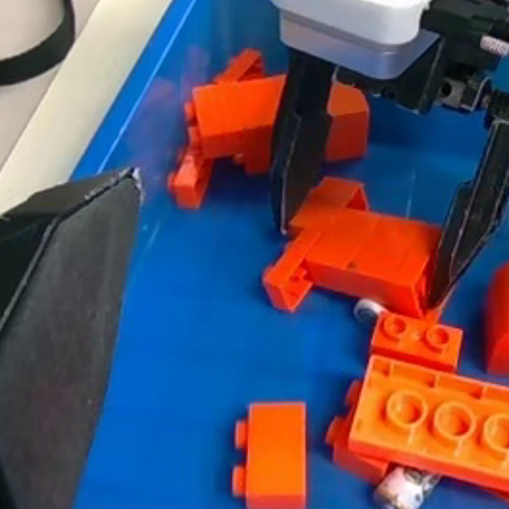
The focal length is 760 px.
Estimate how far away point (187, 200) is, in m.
0.31
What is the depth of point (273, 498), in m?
0.22
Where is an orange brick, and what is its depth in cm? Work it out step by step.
Position in the image: (271, 481)
Edge pixels: (246, 457), (304, 457)
Apparent span = 304 - 246 = 58 px
True span ≈ 1.7 cm
Depth = focal length × true span / apparent span = 760 × 1.7 / 58 = 22.3 cm
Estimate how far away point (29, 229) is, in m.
0.07
